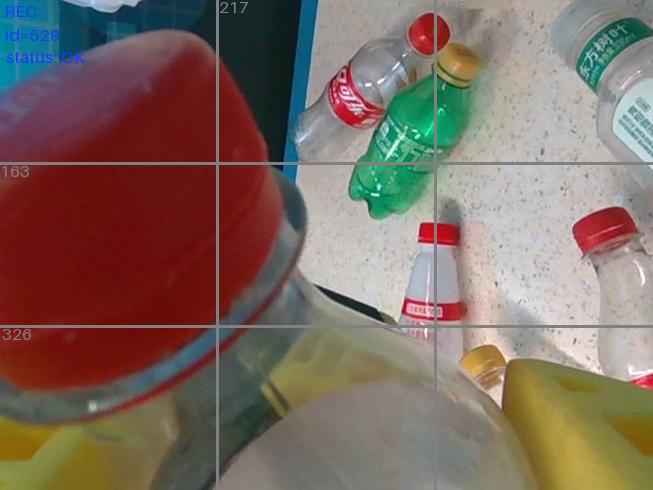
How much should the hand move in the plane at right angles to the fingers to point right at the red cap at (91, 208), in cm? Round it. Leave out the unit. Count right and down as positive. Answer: (-2, -5)
